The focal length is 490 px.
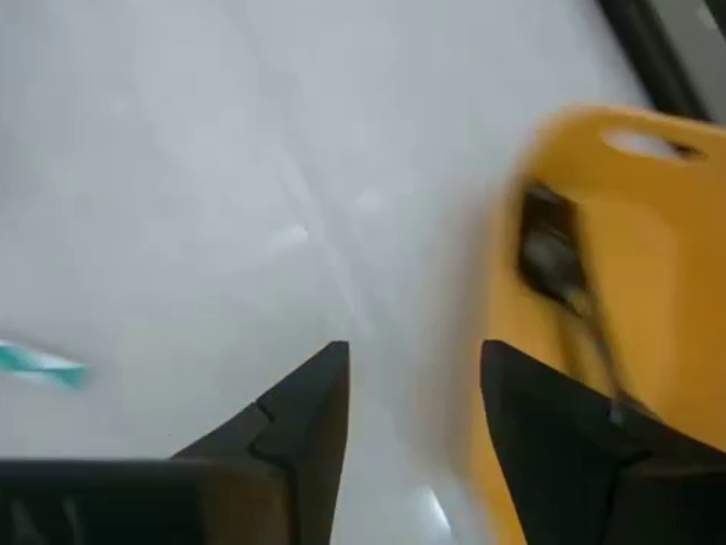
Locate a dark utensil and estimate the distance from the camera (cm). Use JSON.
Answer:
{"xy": [561, 280], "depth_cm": 27.0}

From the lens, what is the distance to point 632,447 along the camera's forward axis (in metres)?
0.060

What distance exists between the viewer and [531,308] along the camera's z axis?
0.269m

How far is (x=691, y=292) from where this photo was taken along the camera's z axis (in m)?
0.264

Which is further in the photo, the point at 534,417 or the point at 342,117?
the point at 342,117

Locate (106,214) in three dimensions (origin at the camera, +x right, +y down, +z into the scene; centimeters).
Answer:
(-13.3, -3.0, 25.4)

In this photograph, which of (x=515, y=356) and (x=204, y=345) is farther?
(x=204, y=345)

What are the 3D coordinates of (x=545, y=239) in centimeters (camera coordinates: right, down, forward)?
(10.0, -1.8, 26.9)

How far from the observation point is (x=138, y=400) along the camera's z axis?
0.799ft

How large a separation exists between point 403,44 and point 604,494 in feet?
0.915

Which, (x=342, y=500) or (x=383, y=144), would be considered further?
(x=383, y=144)

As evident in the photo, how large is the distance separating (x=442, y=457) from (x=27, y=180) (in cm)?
25.9

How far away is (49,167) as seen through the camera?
253 millimetres

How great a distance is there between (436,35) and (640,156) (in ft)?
0.448

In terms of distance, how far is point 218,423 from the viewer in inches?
9.71

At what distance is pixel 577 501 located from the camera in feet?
0.218

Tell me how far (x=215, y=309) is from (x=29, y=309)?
90mm

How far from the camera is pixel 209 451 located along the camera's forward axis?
0.059 m
